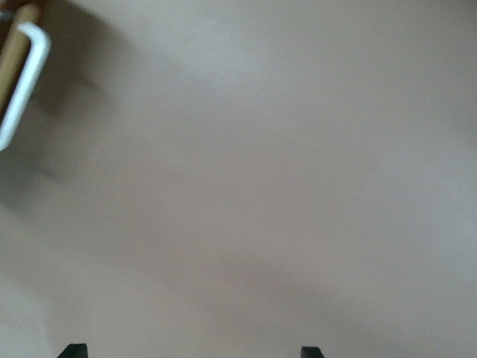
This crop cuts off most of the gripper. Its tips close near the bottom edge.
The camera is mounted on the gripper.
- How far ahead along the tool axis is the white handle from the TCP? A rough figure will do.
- Something like 30cm.
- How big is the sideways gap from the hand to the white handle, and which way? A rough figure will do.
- 21cm to the left or so.
